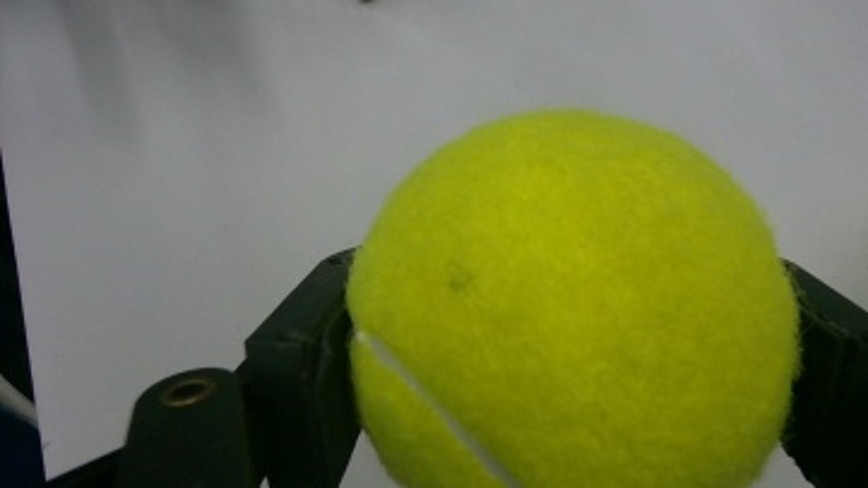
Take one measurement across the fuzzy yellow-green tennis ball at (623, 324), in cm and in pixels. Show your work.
Real size ≈ 5.9 cm
Edges: (357, 324), (794, 324)
Size in pixels = 794 − 357 = 437 px
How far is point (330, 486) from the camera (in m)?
0.072
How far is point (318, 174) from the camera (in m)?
0.203
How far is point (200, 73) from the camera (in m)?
0.218
